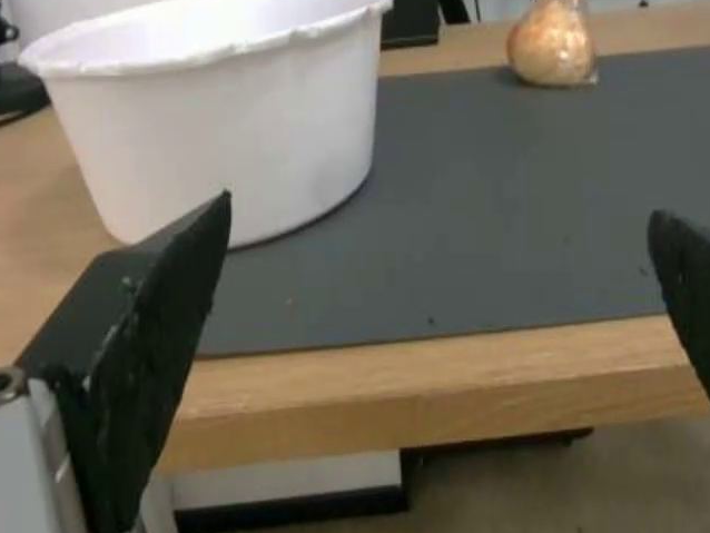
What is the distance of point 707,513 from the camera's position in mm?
1074

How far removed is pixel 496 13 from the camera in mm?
2901

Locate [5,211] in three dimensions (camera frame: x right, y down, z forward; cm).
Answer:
(-25.7, -3.1, 41.4)

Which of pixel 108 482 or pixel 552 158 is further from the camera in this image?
pixel 552 158

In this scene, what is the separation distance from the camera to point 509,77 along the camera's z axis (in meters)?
0.532

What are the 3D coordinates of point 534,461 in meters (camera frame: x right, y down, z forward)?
(0.413, 0.333, 1.227)

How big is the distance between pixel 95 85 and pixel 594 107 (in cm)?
36.8

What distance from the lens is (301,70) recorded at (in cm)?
28.8

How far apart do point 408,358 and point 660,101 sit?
1.057 feet

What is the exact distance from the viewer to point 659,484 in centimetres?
113.4

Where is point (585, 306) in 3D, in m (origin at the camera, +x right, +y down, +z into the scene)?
(0.108, 0.014, 0.246)

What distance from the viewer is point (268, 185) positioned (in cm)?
30.8

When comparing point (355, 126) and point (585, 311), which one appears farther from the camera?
point (355, 126)

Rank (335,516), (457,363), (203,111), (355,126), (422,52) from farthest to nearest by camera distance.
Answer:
(335,516)
(422,52)
(355,126)
(203,111)
(457,363)

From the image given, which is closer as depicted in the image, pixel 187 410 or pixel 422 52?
pixel 187 410

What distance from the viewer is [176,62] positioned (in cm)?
26.2

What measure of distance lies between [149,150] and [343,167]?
11.0 centimetres

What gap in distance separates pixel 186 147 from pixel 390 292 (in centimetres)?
12.1

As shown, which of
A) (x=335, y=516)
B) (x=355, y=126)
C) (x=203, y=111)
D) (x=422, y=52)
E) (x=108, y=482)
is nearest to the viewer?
(x=108, y=482)

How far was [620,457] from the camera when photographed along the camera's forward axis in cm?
119.9

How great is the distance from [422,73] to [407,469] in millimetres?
810

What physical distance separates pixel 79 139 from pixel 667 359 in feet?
1.025

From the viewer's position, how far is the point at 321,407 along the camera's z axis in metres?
0.234
